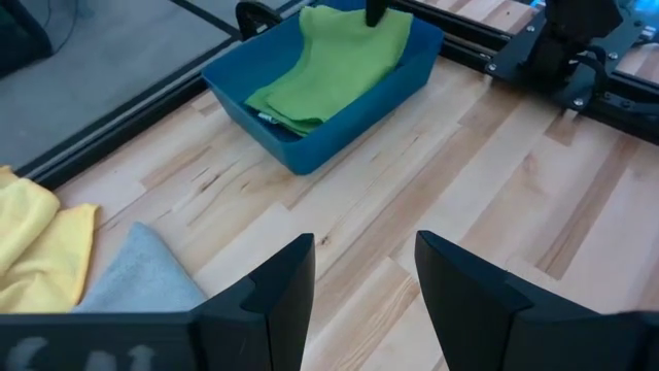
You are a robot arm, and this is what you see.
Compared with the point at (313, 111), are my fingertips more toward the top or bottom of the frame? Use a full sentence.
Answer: The fingertips are closer to the bottom edge than the point at (313, 111).
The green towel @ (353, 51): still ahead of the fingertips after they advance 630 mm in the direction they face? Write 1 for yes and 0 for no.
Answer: 0
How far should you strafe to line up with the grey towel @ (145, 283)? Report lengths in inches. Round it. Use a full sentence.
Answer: The left/right displacement of the grey towel @ (145, 283) relative to the tool tip is 7 in left.
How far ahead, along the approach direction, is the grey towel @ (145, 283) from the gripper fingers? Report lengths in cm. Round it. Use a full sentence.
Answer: The axial distance from the jaws to the grey towel @ (145, 283) is 17 cm.
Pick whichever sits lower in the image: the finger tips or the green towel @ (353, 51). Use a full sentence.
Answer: In the image, the finger tips appear lower than the green towel @ (353, 51).
